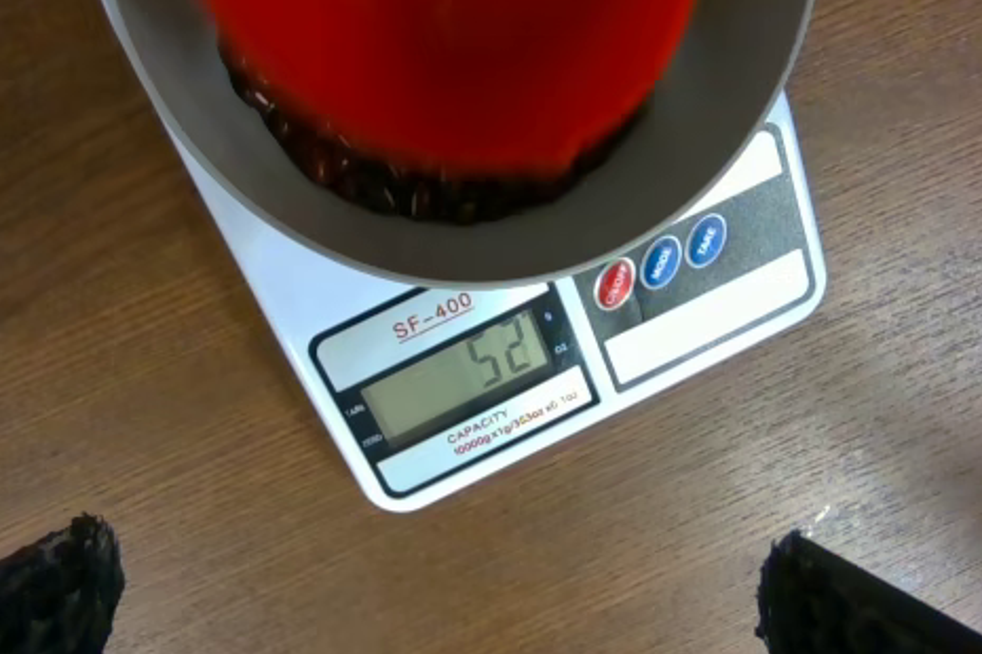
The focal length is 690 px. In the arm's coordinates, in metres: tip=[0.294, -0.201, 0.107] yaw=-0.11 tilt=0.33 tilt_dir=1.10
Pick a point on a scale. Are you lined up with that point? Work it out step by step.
Scale: pixel (455, 376)
Spot straight below the gripper: (408, 396)
Offset right in the picture ≈ 0.013 m
Offset up in the picture ≈ 0.006 m
Picture right, in the arm's axes = (cos(yaw), sin(yaw)) = (cos(-0.11), sin(-0.11)) = (0.994, -0.110)
Picture up, in the arm's axes = (-sin(yaw), cos(yaw)) = (0.110, 0.994)
Move = offset right × picture right + offset up × picture up = 0.013 × (0.994, -0.110) + 0.006 × (0.110, 0.994) = (0.014, 0.005) m
New position = tip + move = (0.294, -0.201) + (0.014, 0.005) = (0.308, -0.196) m
Distance to move = √(0.014² + 0.005²) = 0.015 m
Lined up (within 0.02 m)? 0.015 < 0.02, so yes
